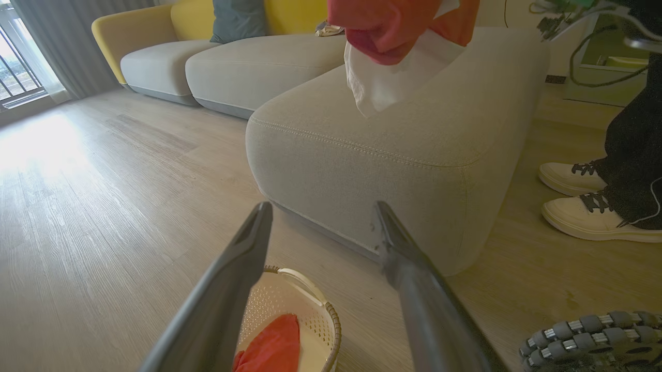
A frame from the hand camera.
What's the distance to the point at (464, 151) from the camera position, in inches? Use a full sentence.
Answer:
As far as I can tell, the point at (464, 151) is 15.0in from the camera.
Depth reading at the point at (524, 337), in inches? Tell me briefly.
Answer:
The point at (524, 337) appears at a camera distance of 18.6in.
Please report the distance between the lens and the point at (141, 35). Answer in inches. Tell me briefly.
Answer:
From the lens, the point at (141, 35) is about 85.0in away.
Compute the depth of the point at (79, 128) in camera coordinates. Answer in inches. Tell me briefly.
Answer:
Measured from the camera, the point at (79, 128) is 68.6in away.
